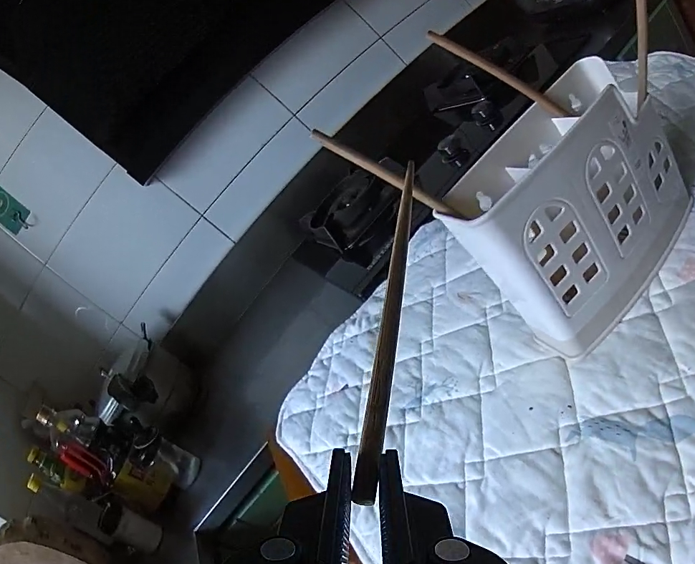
The camera is separated from the surface at [224, 363] by 931 mm.
The depth of the surface at [264, 164] is 1045 mm.
The surface at [574, 163] appears at a camera distance of 238 mm.
The distance from the camera to the surface at [132, 162] is 874 mm.
The distance between the camera and the surface at [600, 436] comes out to 241 mm.
In camera coordinates, the surface at [170, 509] has a depth of 676 mm.
